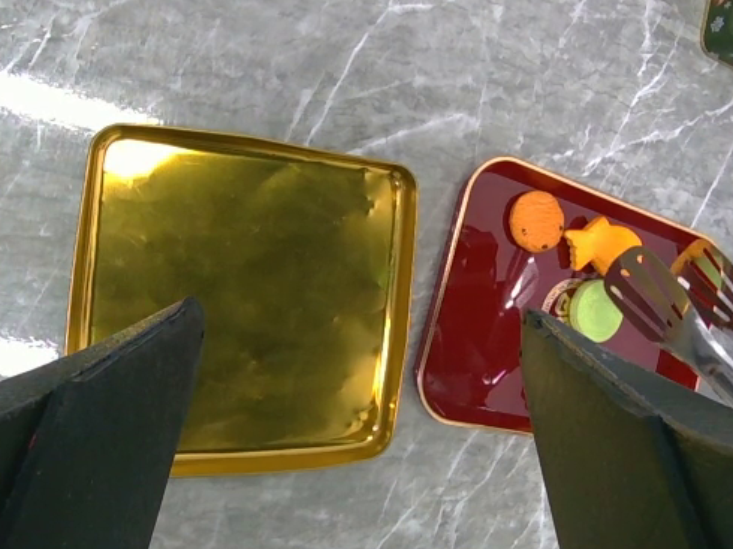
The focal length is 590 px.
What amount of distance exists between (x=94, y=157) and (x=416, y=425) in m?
0.240

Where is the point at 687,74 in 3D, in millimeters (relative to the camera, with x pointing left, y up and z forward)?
(-246, 154, 433)

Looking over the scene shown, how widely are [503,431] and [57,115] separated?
0.313 m

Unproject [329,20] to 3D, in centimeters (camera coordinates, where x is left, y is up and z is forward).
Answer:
(2.1, 14.4, 32.5)

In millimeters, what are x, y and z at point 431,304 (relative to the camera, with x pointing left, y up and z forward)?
(-40, -18, 360)

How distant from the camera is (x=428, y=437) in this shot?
14.83 inches

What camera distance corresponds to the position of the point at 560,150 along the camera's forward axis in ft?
1.293

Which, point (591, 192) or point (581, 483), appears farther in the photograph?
point (591, 192)

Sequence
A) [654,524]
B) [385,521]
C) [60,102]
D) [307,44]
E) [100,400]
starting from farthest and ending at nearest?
[385,521], [307,44], [60,102], [100,400], [654,524]

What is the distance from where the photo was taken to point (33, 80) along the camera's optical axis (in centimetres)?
27.5

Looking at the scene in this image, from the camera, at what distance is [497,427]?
1.238ft

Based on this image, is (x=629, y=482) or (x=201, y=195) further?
(x=201, y=195)

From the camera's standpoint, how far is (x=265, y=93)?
31.6cm

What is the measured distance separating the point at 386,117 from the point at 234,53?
0.093m

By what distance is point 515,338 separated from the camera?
39.0 cm

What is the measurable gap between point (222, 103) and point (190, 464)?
0.629ft

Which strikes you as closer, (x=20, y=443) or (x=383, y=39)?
(x=20, y=443)

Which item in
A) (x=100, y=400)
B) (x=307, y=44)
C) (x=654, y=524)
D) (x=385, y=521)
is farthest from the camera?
(x=385, y=521)

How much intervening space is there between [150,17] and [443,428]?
29.3cm

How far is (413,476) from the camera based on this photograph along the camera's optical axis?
376 millimetres

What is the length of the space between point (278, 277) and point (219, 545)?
0.153m

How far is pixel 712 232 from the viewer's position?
46.0cm

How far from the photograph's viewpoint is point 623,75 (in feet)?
1.342
